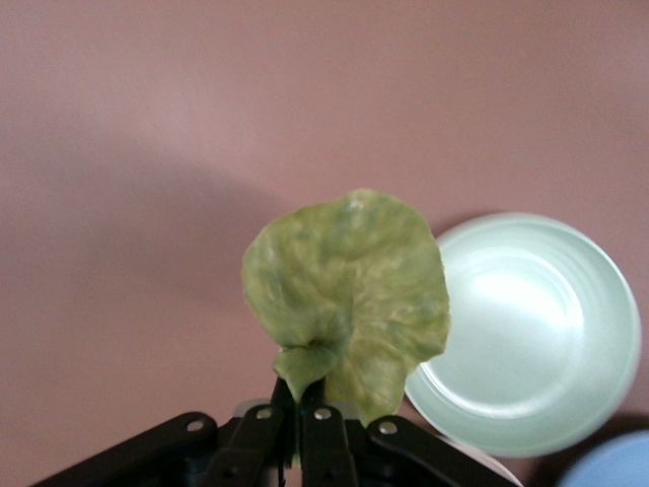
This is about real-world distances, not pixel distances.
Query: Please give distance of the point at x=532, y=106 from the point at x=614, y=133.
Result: 7.2 cm
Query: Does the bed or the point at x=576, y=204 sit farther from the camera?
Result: no bed in view
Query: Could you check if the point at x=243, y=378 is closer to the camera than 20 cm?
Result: no
